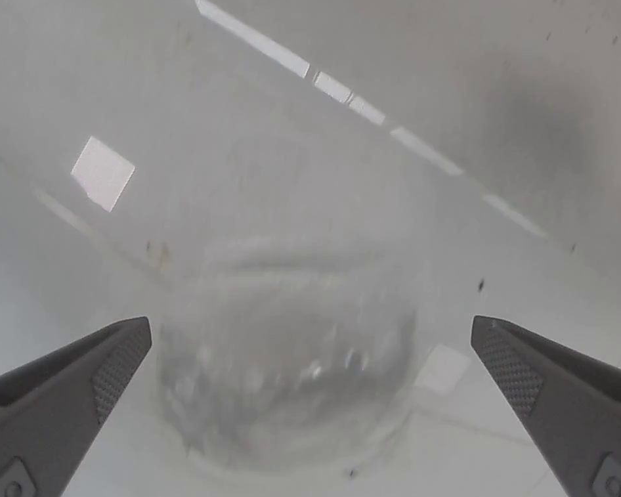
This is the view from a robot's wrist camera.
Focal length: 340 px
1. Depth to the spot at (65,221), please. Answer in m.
Approx. 0.115 m
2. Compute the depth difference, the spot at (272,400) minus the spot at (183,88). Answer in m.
Approx. 0.029 m
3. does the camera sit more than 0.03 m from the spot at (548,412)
Yes
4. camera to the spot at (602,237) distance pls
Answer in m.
Approx. 0.148 m
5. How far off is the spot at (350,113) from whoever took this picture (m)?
Approx. 0.120 m
